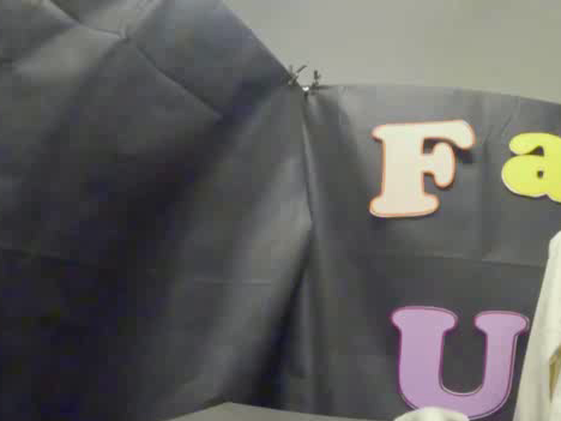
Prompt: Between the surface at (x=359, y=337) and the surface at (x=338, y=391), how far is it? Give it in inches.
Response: Approx. 6.0 inches.

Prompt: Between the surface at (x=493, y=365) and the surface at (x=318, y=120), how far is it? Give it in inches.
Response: Approx. 34.8 inches.

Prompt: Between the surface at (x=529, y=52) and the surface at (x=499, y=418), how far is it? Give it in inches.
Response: Approx. 99.3 inches.

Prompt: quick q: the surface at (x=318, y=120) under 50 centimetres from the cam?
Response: Nope.

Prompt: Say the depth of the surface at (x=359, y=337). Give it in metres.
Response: Approx. 0.836 metres.

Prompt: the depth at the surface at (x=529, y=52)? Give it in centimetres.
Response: Approx. 204.6 centimetres.

